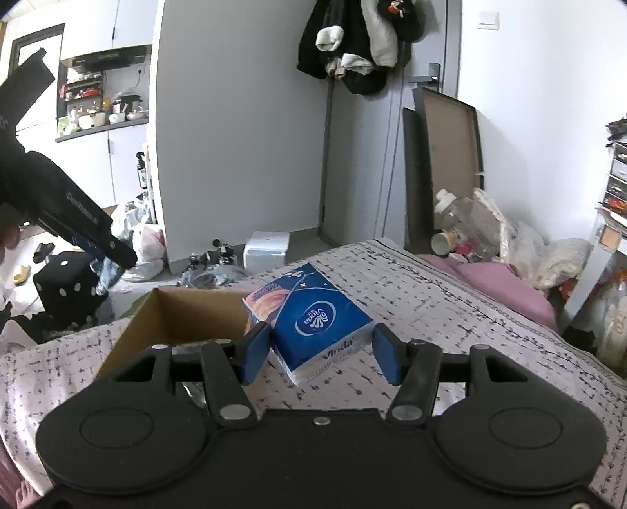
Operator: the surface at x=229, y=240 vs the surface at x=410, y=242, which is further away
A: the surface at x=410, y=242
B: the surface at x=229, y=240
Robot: B: the surface at x=229, y=240
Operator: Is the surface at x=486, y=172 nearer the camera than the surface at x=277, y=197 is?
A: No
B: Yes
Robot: B: Yes
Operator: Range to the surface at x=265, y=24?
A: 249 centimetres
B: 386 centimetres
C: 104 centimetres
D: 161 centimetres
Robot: C: 104 centimetres
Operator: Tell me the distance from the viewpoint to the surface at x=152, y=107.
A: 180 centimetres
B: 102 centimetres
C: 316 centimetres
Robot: B: 102 centimetres
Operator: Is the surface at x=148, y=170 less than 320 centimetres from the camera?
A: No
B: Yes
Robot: B: Yes
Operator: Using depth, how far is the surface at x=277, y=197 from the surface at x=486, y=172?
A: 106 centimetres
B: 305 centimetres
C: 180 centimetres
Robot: A: 106 centimetres
